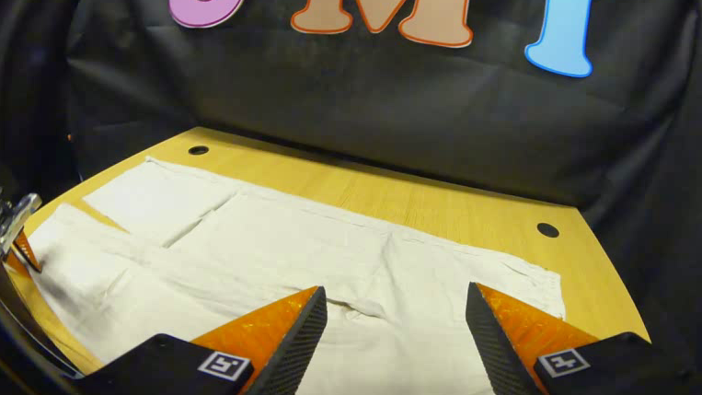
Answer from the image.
whether the pale trousers @ [321, 268] is farther from the viewer than the wooden desk @ [450, 203]
Answer yes or no. Answer: no
Compute the norm of the vector from the pale trousers @ [321, 268] to the wooden desk @ [450, 203]. Round it. Answer: 32 cm
Depth-wise, the surface at [218, 83] or the surface at [175, 191]: which comes first? Answer: the surface at [175, 191]
The surface at [324, 87] is how far from the camera? Round it. Answer: 53 cm
Give an estimate of the distance between the surface at [304, 263] and the surface at [308, 212]. Round it. Answer: 12 cm
So is the surface at [304, 263] further from the camera than 58 cm, would you say? Answer yes or no. Answer: no
camera to the surface at [477, 196] distance pls
Round it. Answer: 60 cm
